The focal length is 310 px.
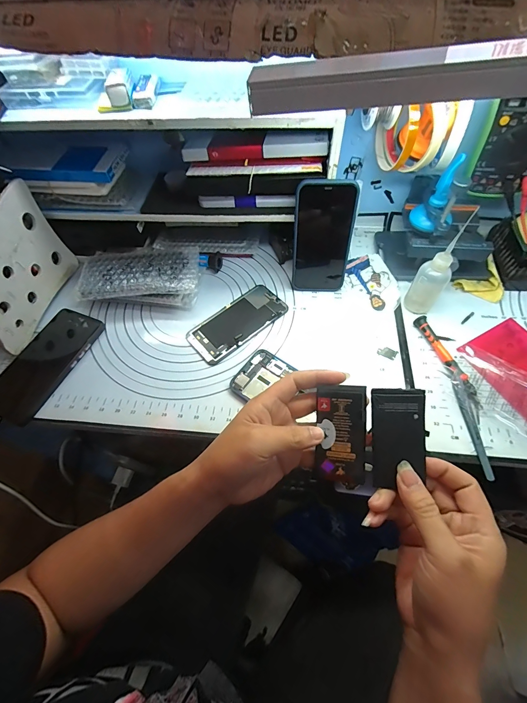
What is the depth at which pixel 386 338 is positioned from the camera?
1.372 feet

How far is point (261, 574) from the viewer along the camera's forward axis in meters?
0.56

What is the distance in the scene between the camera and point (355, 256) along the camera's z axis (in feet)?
1.63

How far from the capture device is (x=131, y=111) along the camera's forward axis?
0.34 metres

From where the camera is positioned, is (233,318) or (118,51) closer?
(118,51)

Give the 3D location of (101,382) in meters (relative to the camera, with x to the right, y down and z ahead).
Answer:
(-0.209, 0.040, 0.398)

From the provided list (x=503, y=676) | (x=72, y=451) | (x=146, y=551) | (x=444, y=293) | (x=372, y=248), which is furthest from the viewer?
(x=503, y=676)

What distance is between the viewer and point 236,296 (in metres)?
0.46

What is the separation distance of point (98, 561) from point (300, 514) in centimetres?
74.1

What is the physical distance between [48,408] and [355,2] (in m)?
0.50

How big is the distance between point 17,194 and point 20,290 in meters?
0.12

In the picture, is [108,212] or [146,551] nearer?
[146,551]

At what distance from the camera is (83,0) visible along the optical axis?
9.82 inches

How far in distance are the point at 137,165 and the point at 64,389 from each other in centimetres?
33.7

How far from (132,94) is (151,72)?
0.06 m

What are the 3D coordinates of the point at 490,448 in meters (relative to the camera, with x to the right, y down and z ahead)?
(0.249, 0.107, 0.339)

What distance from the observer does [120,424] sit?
0.37 m

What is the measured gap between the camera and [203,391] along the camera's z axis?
39.1 centimetres

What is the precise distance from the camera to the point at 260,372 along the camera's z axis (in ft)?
1.31

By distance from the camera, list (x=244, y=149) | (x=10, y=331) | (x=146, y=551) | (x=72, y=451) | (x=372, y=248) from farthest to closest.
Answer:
(x=72, y=451) → (x=372, y=248) → (x=10, y=331) → (x=244, y=149) → (x=146, y=551)

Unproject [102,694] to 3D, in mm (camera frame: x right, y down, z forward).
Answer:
(-119, 254, 228)

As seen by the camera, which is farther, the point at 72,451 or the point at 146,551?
the point at 72,451

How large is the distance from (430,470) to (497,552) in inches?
2.59
